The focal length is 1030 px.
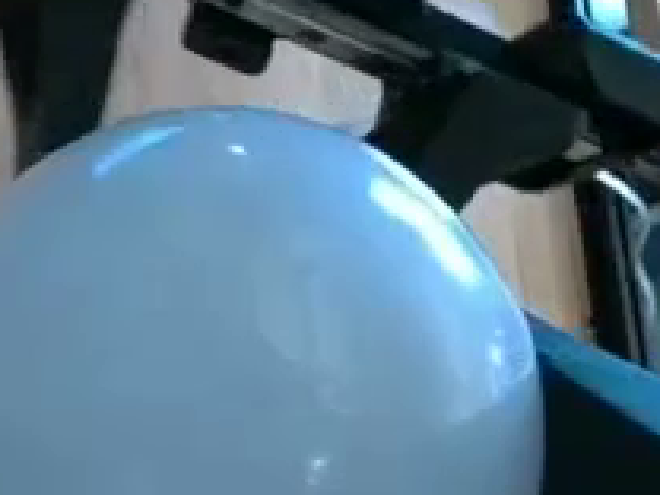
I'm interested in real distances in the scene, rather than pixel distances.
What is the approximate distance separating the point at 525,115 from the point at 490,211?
0.357 m

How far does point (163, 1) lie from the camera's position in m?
0.474

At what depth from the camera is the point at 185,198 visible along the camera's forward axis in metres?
0.083

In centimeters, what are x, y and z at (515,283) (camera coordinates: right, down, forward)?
(9.2, 1.8, 56.9)

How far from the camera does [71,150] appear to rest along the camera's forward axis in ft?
0.288

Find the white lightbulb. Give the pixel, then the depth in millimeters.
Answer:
(223, 388), 79 millimeters

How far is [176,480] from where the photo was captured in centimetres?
7.8

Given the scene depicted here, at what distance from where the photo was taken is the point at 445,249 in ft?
0.298

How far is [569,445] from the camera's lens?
0.298ft

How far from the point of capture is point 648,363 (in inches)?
23.32

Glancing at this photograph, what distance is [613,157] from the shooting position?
0.828ft

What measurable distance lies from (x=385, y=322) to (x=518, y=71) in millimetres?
165

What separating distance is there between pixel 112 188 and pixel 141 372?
0.016m

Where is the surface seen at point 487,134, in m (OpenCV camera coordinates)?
(0.031, -0.023, 0.220)

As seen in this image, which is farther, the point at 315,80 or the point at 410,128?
the point at 315,80

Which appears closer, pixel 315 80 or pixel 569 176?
pixel 569 176

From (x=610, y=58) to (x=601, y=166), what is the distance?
0.114 feet

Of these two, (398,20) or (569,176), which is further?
(569,176)
